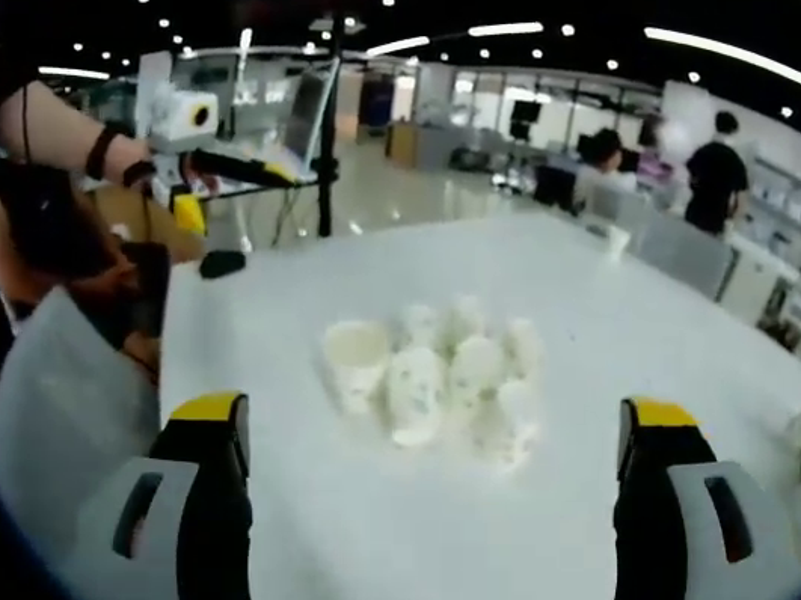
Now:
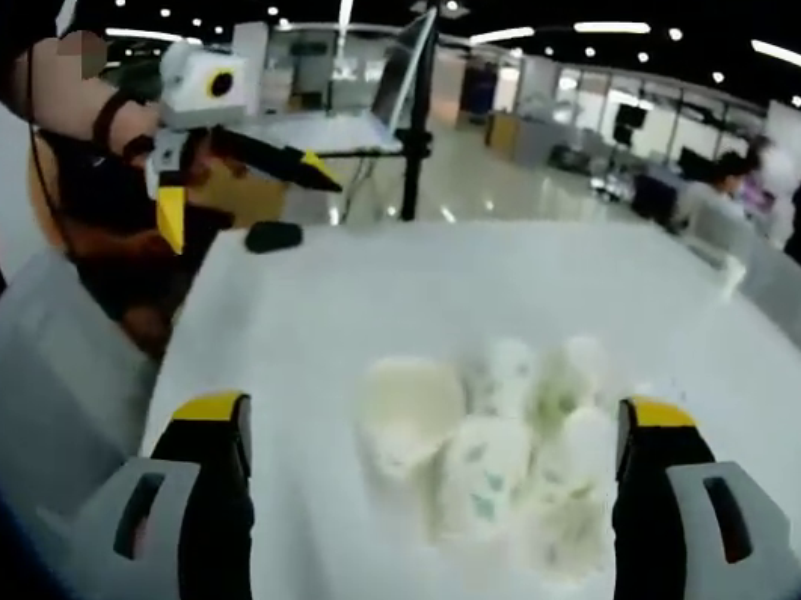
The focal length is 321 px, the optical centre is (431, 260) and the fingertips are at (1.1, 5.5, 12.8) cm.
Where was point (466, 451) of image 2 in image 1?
[399, 373]
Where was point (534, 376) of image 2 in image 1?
[438, 325]
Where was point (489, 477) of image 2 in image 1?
[418, 386]
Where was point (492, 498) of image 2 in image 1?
[423, 400]
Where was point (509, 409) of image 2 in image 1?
[421, 345]
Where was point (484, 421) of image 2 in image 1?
[407, 354]
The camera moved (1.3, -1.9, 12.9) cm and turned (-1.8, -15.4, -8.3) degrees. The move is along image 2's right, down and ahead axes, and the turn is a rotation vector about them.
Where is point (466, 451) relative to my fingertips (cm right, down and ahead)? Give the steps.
In image 1: (399, 373)
Lens distortion: too large to triangulate
Depth: about 17.8 cm
Right of the camera: about 2.3 cm
Down from the camera: about 12.3 cm
From the fingertips = (right, down, depth) - fingertips = (2.3, 12.3, 17.8) - (1.1, 5.5, 12.8) = (1.2, 6.8, 5.0) cm
Between the fingers? no
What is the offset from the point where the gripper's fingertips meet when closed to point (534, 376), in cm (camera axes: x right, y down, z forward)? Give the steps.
In image 1: (438, 325)
Lens distortion: too large to triangulate
Depth: about 24.7 cm
Right of the camera: about 8.7 cm
Down from the camera: about 9.8 cm
From the fingertips = (right, down, depth) - fingertips = (8.7, 9.8, 24.7) - (1.1, 5.5, 12.8) = (7.6, 4.3, 11.9) cm
Between the fingers? no
